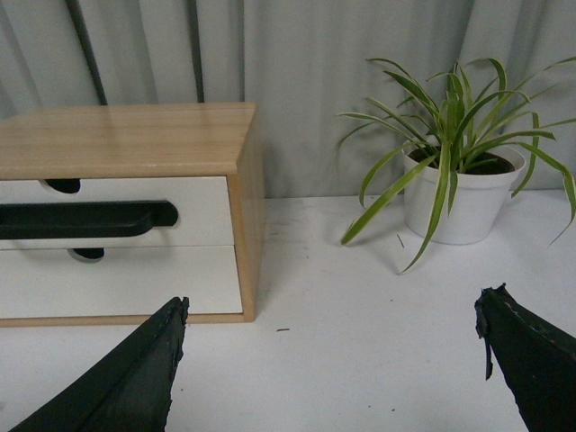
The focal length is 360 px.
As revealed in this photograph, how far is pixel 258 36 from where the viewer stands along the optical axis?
54.6cm

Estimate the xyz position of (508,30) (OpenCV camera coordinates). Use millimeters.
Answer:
(333, -288, 537)

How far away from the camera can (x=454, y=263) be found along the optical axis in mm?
534

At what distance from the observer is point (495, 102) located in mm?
549

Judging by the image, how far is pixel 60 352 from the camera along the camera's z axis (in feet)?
1.340

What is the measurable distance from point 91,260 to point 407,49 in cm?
54.2

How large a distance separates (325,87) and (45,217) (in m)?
0.447

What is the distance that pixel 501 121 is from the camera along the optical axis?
0.543 meters

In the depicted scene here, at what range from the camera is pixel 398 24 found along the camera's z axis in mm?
545

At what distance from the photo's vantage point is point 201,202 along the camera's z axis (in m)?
0.348

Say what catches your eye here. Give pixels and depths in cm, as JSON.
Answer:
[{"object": "drawer", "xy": [202, 193], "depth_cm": 34.4}]

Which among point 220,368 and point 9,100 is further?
point 9,100

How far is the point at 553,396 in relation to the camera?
0.076m

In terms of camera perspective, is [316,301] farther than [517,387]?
Yes

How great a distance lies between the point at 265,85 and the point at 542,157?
0.418 metres

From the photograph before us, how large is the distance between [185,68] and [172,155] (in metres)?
0.278

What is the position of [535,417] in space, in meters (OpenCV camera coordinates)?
(0.056, 0.045, 0.081)

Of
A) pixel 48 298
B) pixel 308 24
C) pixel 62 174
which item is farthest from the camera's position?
pixel 308 24
